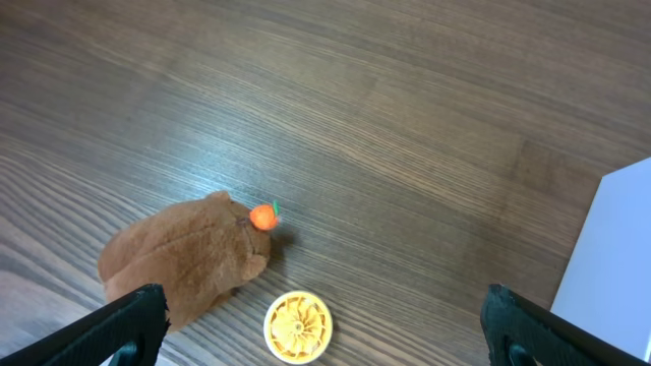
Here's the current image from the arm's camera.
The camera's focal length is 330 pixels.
What's the lateral misalignment of the yellow disc relative to the jaws? Left by 2.1 cm.
What's the along-axis gap between the gripper tips and the yellow disc? Approx. 10.5 cm.
how far up or down should you move the gripper, in its own frame, to line up on the yellow disc? Down by 12.7 cm.
